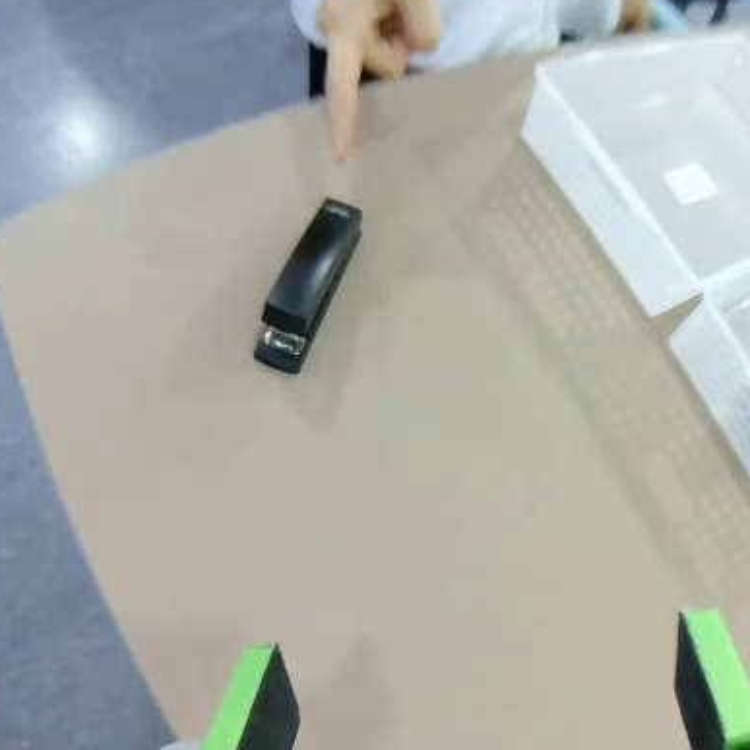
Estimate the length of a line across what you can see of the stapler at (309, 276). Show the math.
Actual size ≈ 11.8 cm
Edges: (269, 365), (342, 204)
Size in pixels = sqrt((342 - 269)^2 + (365 - 204)^2) = 177 px
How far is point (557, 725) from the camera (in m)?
0.424
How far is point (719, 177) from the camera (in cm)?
59.0
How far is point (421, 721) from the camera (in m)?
0.408
